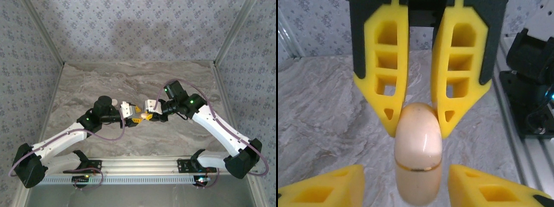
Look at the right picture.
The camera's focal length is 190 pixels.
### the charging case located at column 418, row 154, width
2.1 centimeters

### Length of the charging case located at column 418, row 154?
4.8 centimeters

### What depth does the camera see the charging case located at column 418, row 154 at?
7.9 centimeters

